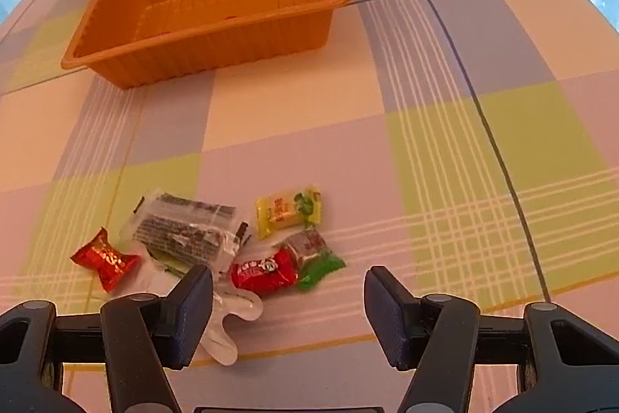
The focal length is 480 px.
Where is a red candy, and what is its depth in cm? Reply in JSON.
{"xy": [105, 261], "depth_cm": 30.3}
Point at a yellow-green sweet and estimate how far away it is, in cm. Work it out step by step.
Position in the image: (289, 214)
Edge pixels: (255, 219), (321, 202)
Apparent size = sqrt((321 - 255)^2 + (219 - 202)^2) = 68 px
Real size ≈ 4.5 cm
Depth = focal length * real size / apparent size = 480 * 4.5 / 68 = 31.8 cm
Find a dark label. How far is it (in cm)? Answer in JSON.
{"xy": [187, 227], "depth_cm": 30.1}
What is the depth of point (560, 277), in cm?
24.1
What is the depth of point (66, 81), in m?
0.506
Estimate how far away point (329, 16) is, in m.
0.400
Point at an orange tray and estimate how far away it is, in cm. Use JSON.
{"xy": [212, 45], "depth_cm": 41.6}
